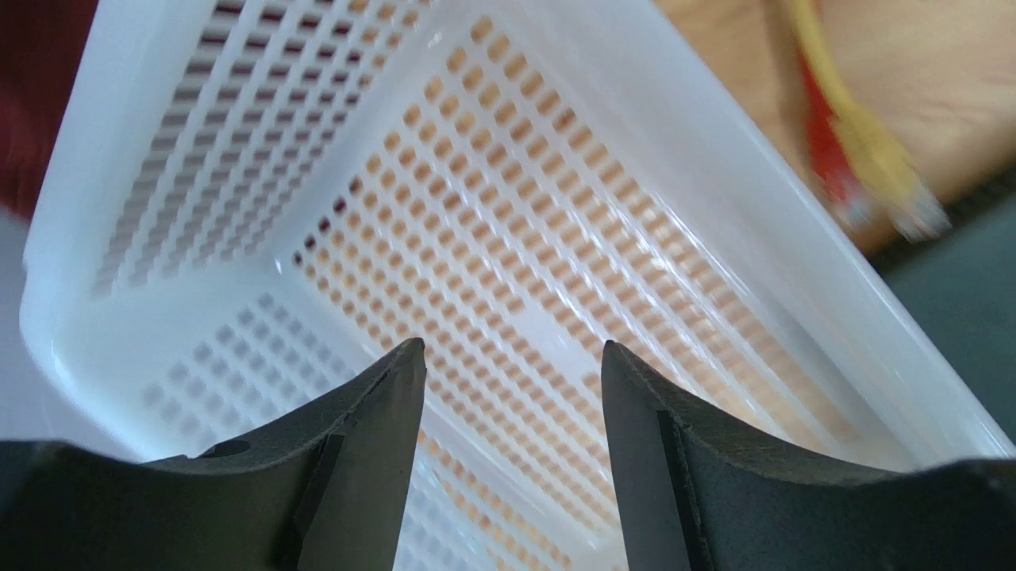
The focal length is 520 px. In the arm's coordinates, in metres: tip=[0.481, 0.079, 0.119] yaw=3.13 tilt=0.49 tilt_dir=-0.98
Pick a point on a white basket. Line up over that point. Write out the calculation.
White basket: at (361, 173)
Going straight down, the gripper lands at: (579, 235)
Offset right in the image ≈ -0.108 m
Offset up in the image ≈ 0.021 m
Image right, in the arm's axes = (cos(yaw), sin(yaw)) = (cos(3.13), sin(3.13)) = (-1.000, 0.012)
Image up, in the arm's axes = (-sin(yaw), cos(yaw)) = (-0.012, -1.000)
Move = offset right × image right + offset up × image up = -0.108 × (-1.000, 0.012) + 0.021 × (-0.012, -1.000) = (0.108, -0.022) m
Target = tip + move = (0.481, 0.079) + (0.108, -0.022) = (0.589, 0.057) m
Distance to move = √(0.108² + (-0.022)²) = 0.110 m
Lined up already (within 0.02 m)? 0.110 ≥ 0.02, so no
